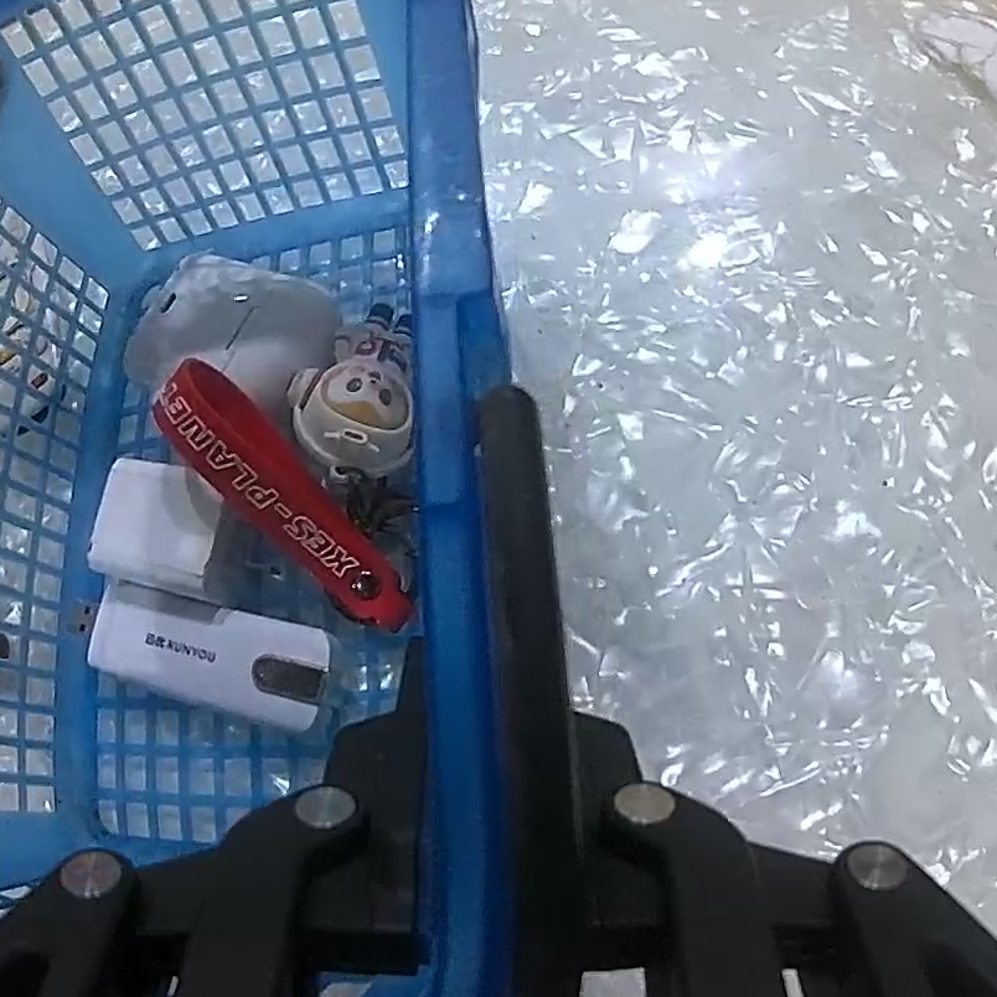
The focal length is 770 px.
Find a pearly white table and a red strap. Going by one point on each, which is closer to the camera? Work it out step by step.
Pearly white table: pixel (904, 362), depth ≈ 20.8 cm
Red strap: pixel (272, 505), depth ≈ 17.9 cm
Depths: 17.9 < 20.8
Answer: red strap
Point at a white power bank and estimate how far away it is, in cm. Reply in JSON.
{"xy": [210, 654], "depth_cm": 18.9}
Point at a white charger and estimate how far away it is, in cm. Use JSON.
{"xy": [154, 536], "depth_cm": 19.4}
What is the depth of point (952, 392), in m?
0.20
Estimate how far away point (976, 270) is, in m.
0.21
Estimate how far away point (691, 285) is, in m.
0.23
